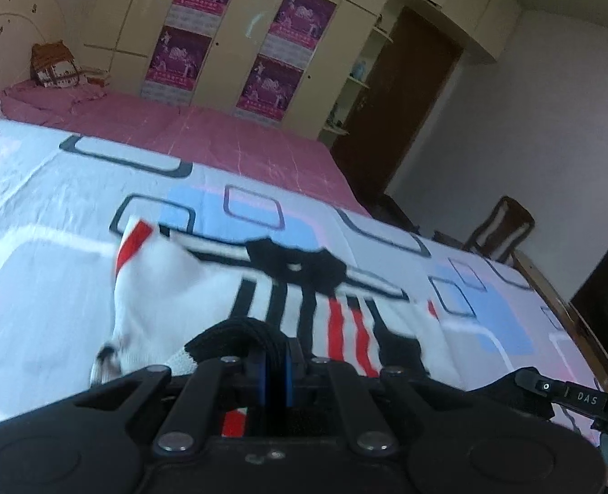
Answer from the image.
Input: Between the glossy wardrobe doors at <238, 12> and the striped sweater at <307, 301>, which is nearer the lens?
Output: The striped sweater
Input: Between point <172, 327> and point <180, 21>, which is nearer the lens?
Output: Point <172, 327>
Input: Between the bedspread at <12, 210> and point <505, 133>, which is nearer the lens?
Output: The bedspread at <12, 210>
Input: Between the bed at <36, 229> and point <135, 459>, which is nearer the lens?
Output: Point <135, 459>
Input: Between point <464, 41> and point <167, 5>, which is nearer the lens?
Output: Point <167, 5>
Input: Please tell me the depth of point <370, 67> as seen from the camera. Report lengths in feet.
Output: About 9.1 ft
